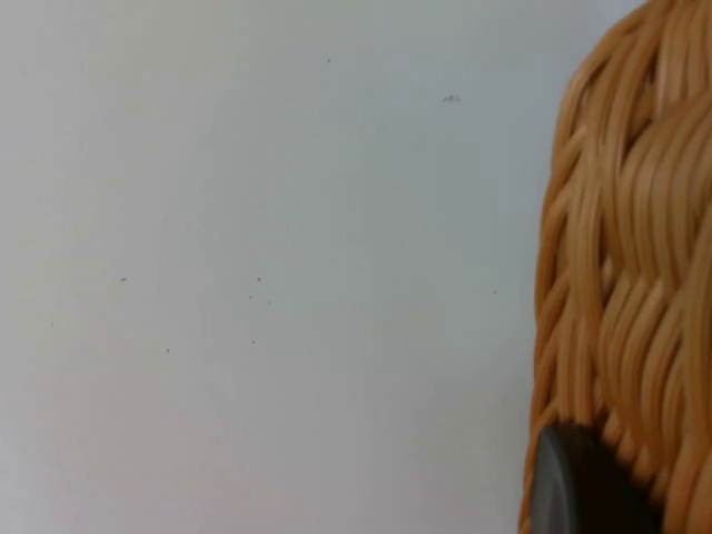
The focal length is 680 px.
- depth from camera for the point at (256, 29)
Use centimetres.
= 22.0
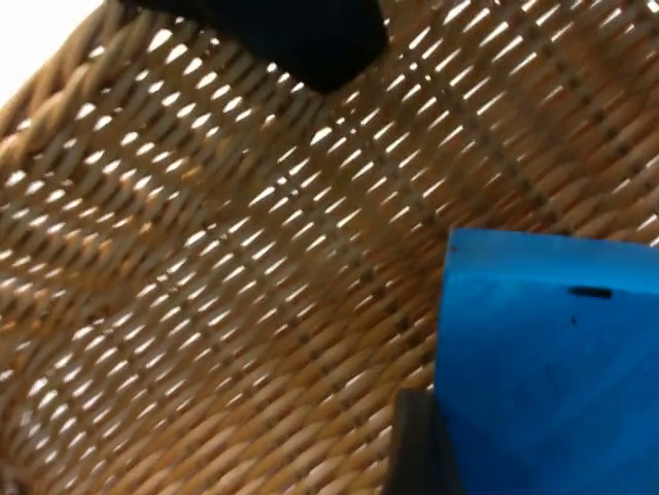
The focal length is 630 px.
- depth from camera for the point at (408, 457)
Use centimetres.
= 9.1
